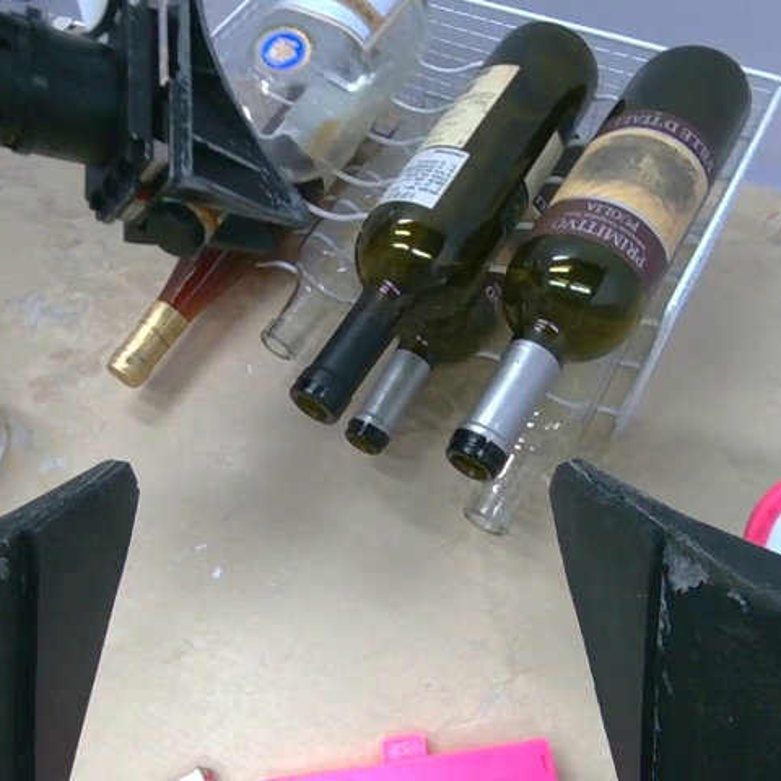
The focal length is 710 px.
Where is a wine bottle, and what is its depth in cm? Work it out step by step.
Position in the image: (588, 264)
Edges: (535, 225), (646, 299)
Size in pixels = √((646 - 535)² + (299 - 225)²) = 133 px
Real size ≈ 6.7 cm
Depth = focal length · real size / size in pixels = 710 · 6.7 / 133 = 35.8 cm
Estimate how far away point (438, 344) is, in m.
0.47
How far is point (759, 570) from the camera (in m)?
0.09
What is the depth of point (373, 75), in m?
0.42
